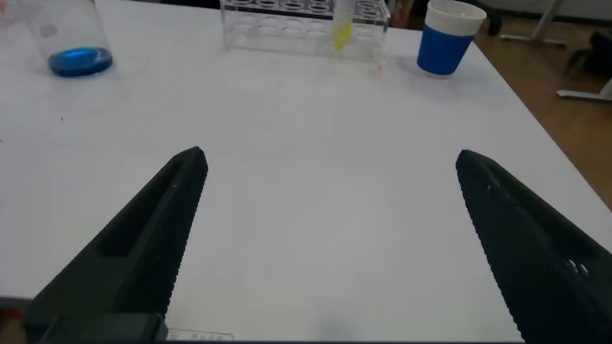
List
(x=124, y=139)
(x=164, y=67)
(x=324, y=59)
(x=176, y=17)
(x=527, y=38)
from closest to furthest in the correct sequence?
(x=124, y=139), (x=164, y=67), (x=324, y=59), (x=176, y=17), (x=527, y=38)

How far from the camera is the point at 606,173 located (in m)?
1.505

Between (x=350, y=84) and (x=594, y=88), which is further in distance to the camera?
(x=594, y=88)

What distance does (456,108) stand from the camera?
42.8 cm

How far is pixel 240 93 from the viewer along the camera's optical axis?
41.1cm

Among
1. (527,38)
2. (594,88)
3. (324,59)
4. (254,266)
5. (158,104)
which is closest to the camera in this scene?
(254,266)

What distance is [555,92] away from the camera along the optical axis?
2047 mm

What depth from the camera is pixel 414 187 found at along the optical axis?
1.037 feet

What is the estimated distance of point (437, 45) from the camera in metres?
0.452

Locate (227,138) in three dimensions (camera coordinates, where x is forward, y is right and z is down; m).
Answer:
(0.346, -0.083, -0.036)

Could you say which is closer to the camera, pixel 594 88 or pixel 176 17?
pixel 176 17

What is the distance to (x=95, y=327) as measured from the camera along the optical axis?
2.58 inches

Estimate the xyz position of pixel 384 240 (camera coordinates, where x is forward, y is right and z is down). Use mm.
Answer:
(268, 65, 57)

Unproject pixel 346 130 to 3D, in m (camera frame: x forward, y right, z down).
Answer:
(0.374, 0.047, -0.048)

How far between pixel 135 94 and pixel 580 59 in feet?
10.339

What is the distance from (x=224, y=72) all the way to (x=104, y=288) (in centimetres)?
41.6

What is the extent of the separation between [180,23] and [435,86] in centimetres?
43.4

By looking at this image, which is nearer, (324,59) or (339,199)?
(339,199)

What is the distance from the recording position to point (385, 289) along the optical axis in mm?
236

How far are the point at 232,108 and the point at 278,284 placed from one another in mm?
230

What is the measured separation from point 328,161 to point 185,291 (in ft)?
0.587

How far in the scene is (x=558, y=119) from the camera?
181.8 cm

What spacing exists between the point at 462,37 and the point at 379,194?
27.6 centimetres
